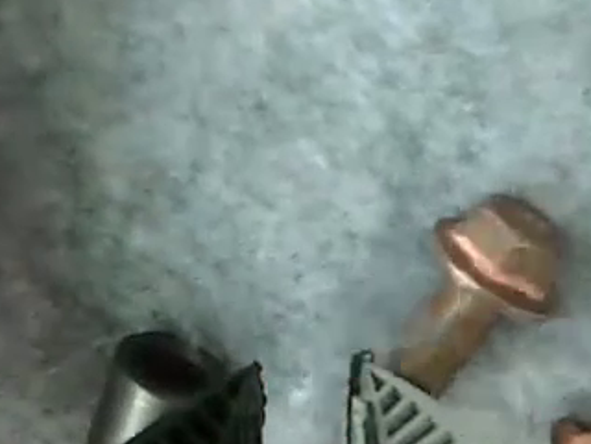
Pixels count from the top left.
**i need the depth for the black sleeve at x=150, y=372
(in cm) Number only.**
12.3

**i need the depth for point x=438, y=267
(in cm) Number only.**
12.0

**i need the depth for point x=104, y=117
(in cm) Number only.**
11.8

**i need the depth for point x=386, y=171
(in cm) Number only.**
11.6

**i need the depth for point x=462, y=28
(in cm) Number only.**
10.9

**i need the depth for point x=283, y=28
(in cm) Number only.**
11.1

